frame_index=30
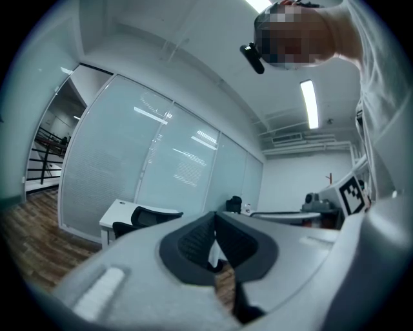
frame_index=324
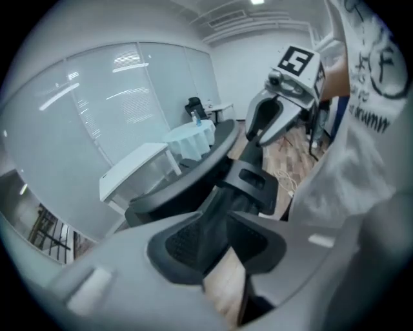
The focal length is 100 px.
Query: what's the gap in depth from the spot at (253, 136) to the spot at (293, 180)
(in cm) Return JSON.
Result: {"answer_cm": 103}
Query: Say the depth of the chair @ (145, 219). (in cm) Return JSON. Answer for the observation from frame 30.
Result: {"answer_cm": 49}
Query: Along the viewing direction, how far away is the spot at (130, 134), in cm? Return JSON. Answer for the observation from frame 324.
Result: {"answer_cm": 122}
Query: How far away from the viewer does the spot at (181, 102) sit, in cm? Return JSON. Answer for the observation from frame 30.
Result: {"answer_cm": 164}
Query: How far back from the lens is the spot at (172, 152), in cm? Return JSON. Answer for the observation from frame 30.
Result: {"answer_cm": 152}
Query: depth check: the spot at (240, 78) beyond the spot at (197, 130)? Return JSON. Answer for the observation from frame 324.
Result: {"answer": true}
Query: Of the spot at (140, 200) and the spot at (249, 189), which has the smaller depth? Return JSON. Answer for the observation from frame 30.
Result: {"answer": "spot at (140, 200)"}
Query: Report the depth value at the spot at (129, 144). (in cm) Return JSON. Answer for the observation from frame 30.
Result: {"answer_cm": 113}
